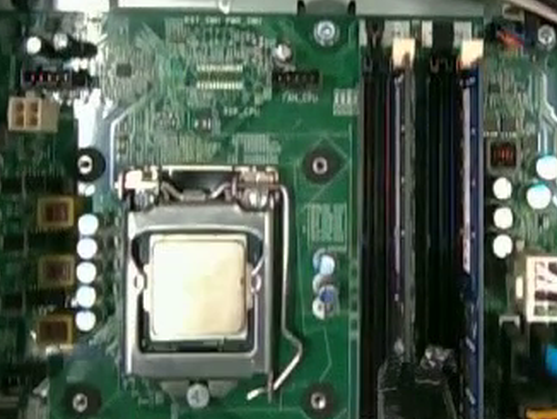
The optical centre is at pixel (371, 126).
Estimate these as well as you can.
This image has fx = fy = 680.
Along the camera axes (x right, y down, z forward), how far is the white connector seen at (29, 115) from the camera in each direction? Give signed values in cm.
(-10.5, -0.3, 20.6)
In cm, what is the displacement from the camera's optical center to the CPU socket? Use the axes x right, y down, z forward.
(-5.3, 4.1, 21.1)
